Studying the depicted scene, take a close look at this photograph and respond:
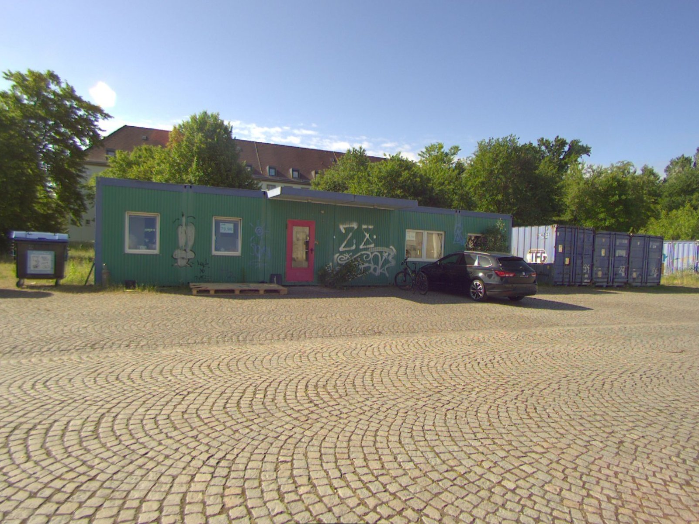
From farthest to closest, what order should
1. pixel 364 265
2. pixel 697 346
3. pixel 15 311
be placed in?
pixel 364 265 > pixel 15 311 > pixel 697 346

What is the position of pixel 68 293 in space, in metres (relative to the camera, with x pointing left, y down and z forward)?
(6.48, 0.70, 9.74)

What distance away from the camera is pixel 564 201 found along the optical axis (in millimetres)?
46131

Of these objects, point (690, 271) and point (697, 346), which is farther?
point (690, 271)

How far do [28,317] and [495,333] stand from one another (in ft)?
26.3

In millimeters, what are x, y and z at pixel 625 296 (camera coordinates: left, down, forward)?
(-9387, 1138, 14867)

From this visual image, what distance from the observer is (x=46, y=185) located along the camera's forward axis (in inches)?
1353

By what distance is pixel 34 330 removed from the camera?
640 centimetres

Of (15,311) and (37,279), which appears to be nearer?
(15,311)

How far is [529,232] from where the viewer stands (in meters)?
20.7

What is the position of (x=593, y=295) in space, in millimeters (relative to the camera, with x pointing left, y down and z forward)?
(-8074, 1082, 14478)

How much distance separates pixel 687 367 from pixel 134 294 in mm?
10429

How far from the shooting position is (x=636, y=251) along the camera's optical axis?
72.5 ft

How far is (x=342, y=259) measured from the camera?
1497cm

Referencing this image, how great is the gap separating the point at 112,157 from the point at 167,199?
45.9 meters

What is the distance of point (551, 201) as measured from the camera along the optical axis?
149 ft

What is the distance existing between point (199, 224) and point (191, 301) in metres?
4.25

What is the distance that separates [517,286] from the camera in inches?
488

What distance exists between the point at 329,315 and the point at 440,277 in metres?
6.70

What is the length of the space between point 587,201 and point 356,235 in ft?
155

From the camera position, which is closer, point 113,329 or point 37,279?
point 113,329

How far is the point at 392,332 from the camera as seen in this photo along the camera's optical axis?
25.2 feet

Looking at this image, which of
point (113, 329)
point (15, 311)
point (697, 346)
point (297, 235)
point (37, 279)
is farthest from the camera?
point (297, 235)
